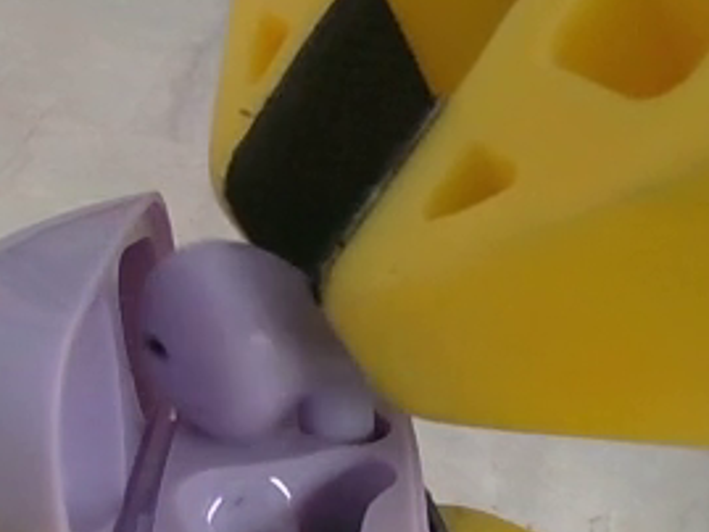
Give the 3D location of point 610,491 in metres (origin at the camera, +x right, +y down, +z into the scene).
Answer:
(0.103, 0.091, 0.438)

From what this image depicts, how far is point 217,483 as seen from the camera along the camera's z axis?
7.4 centimetres

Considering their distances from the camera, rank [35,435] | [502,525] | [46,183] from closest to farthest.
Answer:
[35,435] < [502,525] < [46,183]

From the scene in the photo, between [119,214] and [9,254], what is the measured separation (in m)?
0.011

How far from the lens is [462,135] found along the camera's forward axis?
0.066m

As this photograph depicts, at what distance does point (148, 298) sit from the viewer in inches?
3.25

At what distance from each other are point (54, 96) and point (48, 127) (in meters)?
0.024

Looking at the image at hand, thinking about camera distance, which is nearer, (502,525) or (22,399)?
(22,399)

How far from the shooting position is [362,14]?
0.080 m

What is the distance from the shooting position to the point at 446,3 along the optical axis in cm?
8.4

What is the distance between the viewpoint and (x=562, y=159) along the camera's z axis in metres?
0.060

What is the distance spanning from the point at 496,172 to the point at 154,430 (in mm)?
34

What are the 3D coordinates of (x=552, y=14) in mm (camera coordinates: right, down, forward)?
(12, -16, 65)

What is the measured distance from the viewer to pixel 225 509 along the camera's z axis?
7.3cm

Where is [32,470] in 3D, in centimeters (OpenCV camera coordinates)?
(-1.9, 1.2, 6.0)

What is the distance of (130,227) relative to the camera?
8.0 centimetres

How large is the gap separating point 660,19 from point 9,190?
0.401 metres

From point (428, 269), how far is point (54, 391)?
2.4 centimetres

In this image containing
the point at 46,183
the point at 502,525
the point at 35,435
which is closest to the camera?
the point at 35,435

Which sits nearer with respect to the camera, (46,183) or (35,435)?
(35,435)

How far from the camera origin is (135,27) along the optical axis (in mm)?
550
